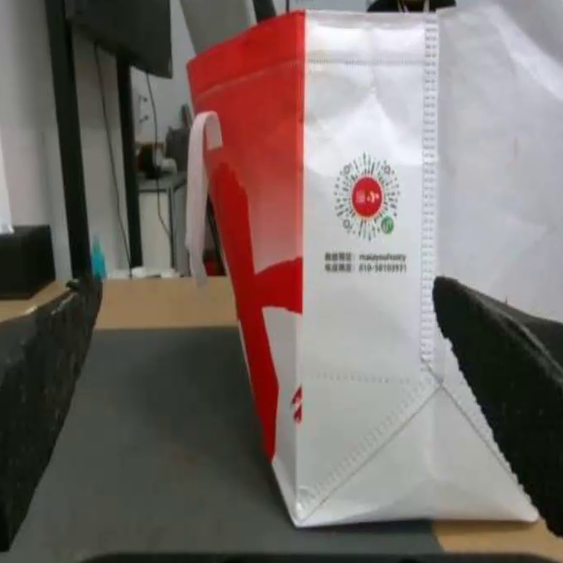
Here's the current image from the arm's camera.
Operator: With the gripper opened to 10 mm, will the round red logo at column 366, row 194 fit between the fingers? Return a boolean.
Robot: False
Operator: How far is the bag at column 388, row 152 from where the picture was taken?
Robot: 286 mm.
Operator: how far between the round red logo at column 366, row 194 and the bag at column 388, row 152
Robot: 27 mm.
